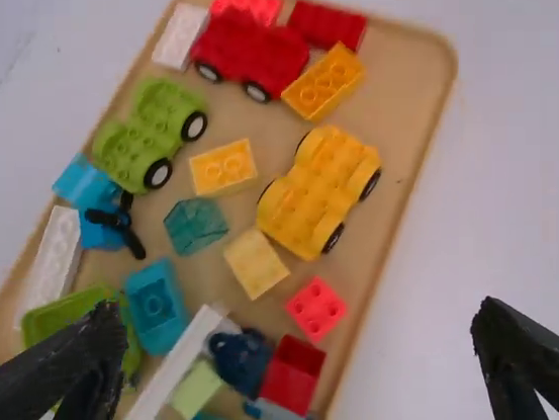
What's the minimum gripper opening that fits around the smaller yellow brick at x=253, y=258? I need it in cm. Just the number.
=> 3.2
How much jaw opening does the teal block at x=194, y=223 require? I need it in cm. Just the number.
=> 4.2
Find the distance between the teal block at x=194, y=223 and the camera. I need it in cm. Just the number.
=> 29.2
